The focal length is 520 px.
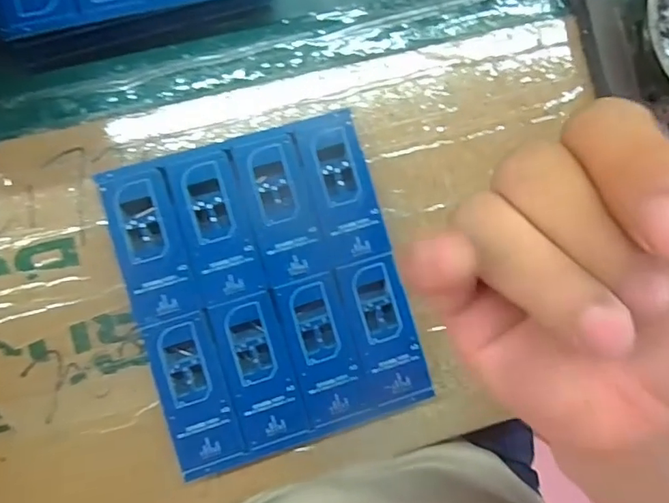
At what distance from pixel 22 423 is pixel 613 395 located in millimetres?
325

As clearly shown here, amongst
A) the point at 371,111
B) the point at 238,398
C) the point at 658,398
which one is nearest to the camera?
the point at 658,398

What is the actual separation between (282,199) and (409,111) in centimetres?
10.9

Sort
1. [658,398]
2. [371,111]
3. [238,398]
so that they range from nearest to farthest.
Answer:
[658,398] < [238,398] < [371,111]

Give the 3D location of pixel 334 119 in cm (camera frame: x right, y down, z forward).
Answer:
(0.0, -8.4, 33.2)

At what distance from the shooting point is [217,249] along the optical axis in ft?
1.049

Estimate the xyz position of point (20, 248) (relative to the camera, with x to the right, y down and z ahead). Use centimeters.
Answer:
(-19.4, -0.2, 32.0)

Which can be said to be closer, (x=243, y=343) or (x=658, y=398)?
(x=658, y=398)

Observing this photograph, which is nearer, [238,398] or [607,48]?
[238,398]

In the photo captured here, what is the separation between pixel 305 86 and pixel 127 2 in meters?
0.117

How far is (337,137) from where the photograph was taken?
0.331 metres

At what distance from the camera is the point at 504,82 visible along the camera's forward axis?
1.191 ft

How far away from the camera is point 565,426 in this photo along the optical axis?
0.168m

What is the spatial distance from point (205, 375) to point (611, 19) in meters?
0.364

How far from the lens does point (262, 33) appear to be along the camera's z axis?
0.348 metres

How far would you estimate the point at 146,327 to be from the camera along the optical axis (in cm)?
31.3

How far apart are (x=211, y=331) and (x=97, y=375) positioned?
0.081 metres

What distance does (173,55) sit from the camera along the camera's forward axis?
1.117ft

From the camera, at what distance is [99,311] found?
329 mm

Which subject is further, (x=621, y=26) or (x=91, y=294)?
(x=621, y=26)

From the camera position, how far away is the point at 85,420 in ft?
1.069

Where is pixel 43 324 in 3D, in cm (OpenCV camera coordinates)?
(-18.1, 4.5, 32.4)

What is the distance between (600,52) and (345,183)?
20.2 cm
